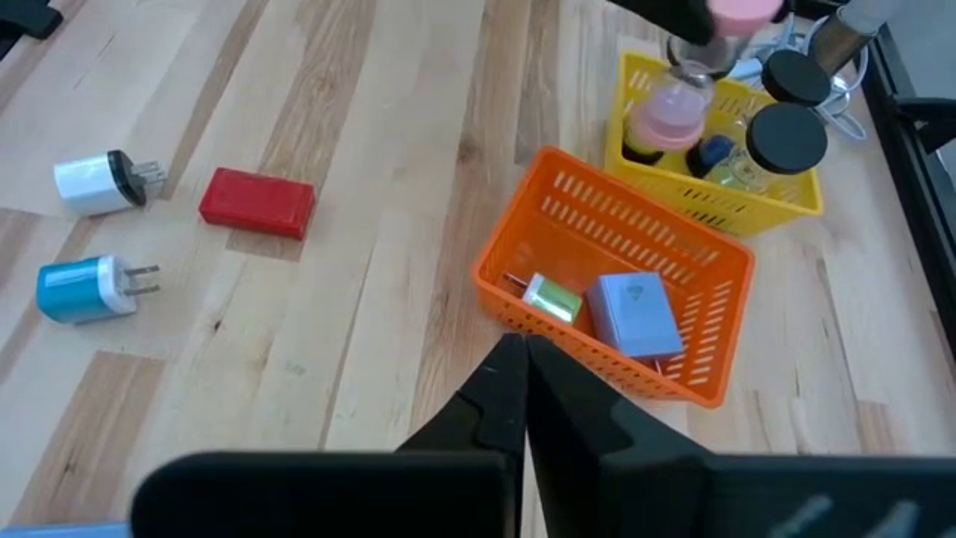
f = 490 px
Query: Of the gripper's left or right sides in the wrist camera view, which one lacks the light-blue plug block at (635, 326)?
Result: Left
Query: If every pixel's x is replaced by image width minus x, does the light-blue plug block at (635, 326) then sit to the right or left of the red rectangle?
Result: Left
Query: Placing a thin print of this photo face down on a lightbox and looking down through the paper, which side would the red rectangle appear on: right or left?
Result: Right
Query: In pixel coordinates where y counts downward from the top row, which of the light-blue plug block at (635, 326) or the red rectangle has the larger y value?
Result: The light-blue plug block
